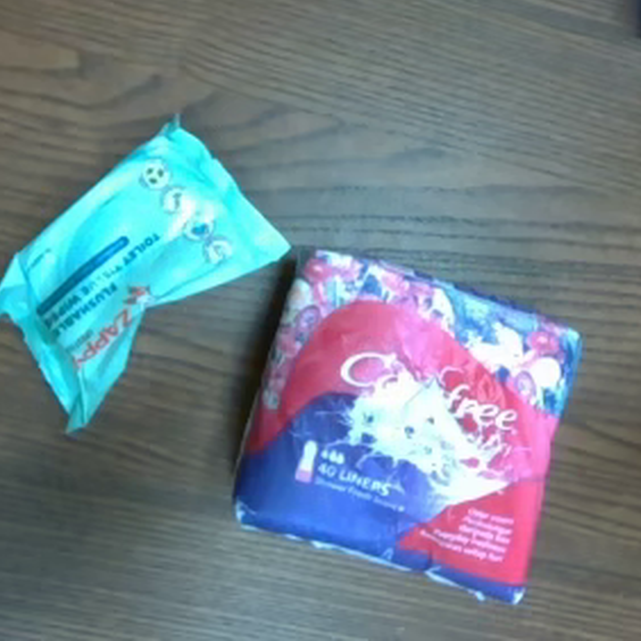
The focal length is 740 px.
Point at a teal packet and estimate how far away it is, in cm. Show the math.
Position in the image: (162, 232)
Edge pixels: (32, 353), (232, 182)
Span in pixels = √((232 - 32)² + (353 - 182)²) = 263 px
Real span ≈ 11.8 cm
Depth = focal length · real span / span in pixels = 740 · 11.8 / 263 = 33.2 cm
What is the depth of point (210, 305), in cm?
35.5
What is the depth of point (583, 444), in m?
0.381
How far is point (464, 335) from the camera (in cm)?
30.5
